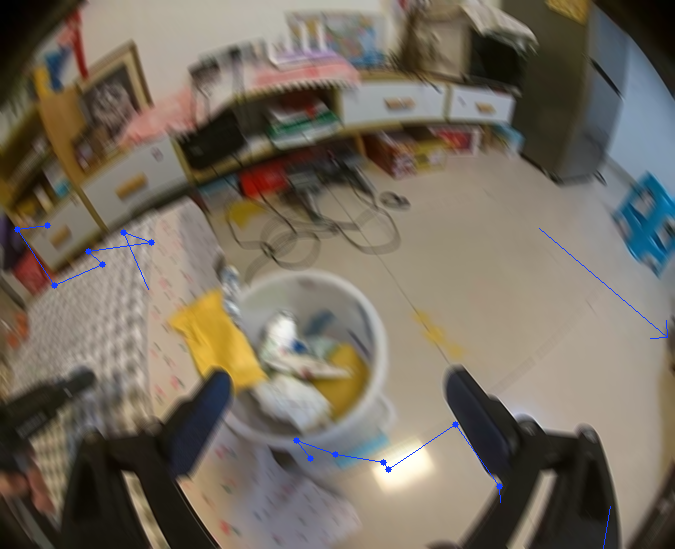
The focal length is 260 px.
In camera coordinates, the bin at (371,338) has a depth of 252 millimeters.
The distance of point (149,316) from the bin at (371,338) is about 275 millimeters.
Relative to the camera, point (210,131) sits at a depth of 612 millimeters.
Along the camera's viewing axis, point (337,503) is 282 millimeters out.
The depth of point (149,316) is 269 millimeters.
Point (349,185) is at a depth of 906 millimeters.
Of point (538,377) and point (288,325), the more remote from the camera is point (538,377).
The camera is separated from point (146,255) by 330 millimeters.
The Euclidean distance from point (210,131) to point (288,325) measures 703 millimeters.
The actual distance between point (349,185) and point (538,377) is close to 872 millimeters.
